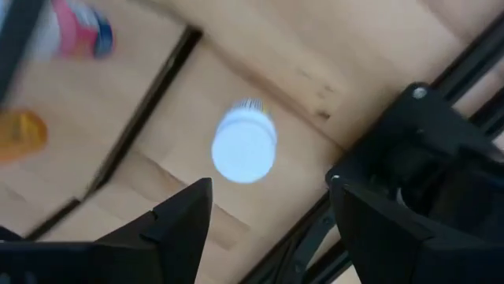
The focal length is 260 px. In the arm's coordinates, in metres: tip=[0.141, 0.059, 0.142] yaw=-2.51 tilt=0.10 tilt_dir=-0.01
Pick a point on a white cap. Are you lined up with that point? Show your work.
White cap: at (244, 145)
Where the gripper would land: (274, 140)
Error right in the image ~ -0.020 m
Error up in the image ~ -0.002 m
Image right, in the arm's axes = (cos(yaw), sin(yaw)) = (cos(-2.51), sin(-2.51)) = (-0.807, -0.590)
Image up, in the arm's axes = (-sin(yaw), cos(yaw)) = (0.590, -0.807)
Move = error right * image right + error up * image up = -0.020 * (-0.807, -0.590) + (-0.002) * (0.590, -0.807) = (0.015, 0.013) m
New position = tip + move = (0.141, 0.059) + (0.015, 0.013) = (0.156, 0.072) m
Length of the move = sqrt(0.015**2 + 0.013**2) = 0.01985 m
Lined up (within 0.02 m)? 0.01985 < 0.02, so yes
